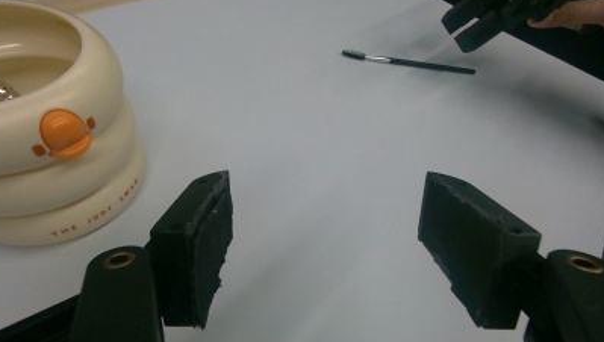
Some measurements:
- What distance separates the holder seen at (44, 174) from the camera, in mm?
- 148 mm
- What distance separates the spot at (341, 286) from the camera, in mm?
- 214 mm
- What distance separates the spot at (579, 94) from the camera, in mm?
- 423 mm
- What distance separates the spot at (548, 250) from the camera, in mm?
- 266 mm
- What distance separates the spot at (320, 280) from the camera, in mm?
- 213 mm
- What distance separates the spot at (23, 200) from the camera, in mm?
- 149 mm
